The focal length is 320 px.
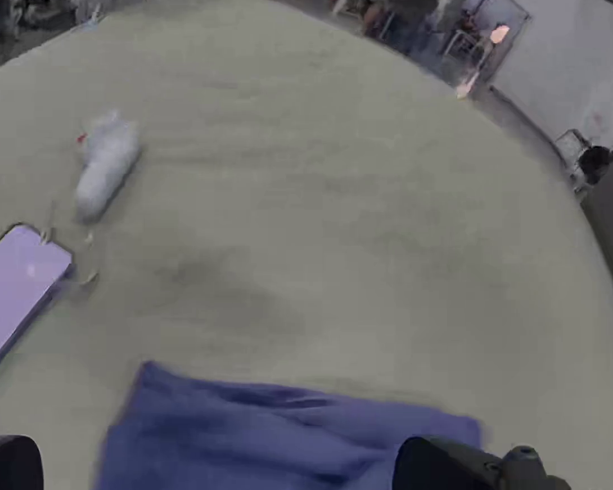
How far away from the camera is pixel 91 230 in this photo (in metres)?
0.241

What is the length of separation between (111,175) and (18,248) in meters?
0.113

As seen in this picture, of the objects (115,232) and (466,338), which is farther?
(466,338)

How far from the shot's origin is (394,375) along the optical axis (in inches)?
11.63

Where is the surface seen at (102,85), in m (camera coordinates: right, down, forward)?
(-0.280, -0.251, 0.372)

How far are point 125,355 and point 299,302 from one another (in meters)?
0.160

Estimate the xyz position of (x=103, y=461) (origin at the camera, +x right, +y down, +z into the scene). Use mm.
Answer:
(-126, 144, 147)

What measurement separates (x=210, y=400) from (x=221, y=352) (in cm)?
4.2

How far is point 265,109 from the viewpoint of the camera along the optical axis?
469 mm

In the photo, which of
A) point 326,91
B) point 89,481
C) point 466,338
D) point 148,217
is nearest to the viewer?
point 89,481

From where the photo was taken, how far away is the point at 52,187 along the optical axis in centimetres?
24.3

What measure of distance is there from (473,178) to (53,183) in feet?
2.519

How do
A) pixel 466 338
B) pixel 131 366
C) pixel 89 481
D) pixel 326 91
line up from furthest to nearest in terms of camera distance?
pixel 326 91
pixel 466 338
pixel 131 366
pixel 89 481

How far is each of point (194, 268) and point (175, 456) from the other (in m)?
0.157

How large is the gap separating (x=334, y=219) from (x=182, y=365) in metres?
0.238

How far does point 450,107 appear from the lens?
1.022m

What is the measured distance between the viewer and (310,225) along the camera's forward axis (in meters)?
0.357

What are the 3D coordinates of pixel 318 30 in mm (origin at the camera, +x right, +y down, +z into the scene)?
(88, -739, 971)

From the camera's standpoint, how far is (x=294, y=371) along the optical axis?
253 millimetres

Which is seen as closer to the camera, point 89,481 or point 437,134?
point 89,481

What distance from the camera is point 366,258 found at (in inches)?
14.40

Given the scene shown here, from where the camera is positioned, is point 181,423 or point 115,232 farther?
point 115,232

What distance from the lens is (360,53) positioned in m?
0.951
